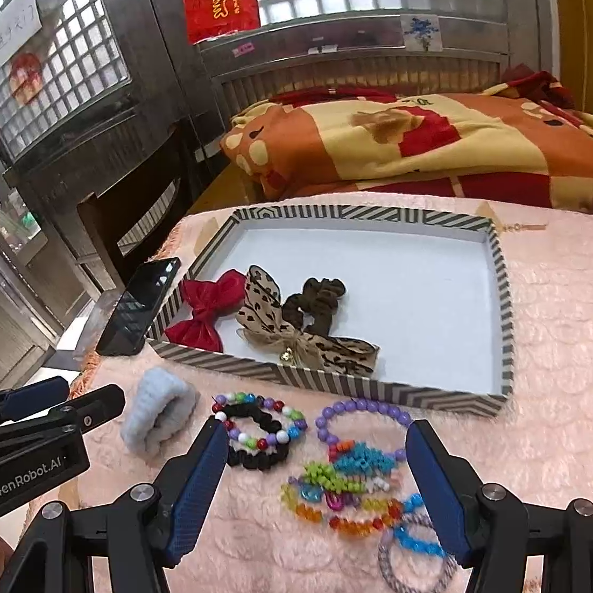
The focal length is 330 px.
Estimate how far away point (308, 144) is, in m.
0.370
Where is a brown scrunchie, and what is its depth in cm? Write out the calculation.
Position in the image: (319, 300)
Edge pixels: (292, 295), (335, 311)
Size in pixels = √((335 - 292)² + (311 - 295)²) = 46 px
Physical size ≈ 4.1 cm
Distance from the camera = focal length × physical size / size in pixels = 330 × 4.1 / 46 = 29.4 cm
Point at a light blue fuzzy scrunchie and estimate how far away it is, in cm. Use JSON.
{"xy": [163, 402], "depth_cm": 24.9}
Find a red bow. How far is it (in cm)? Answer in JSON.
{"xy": [211, 300], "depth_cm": 33.0}
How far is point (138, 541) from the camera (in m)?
0.055
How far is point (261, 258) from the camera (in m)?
0.391
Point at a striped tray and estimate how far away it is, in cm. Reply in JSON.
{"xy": [334, 217], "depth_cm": 38.4}
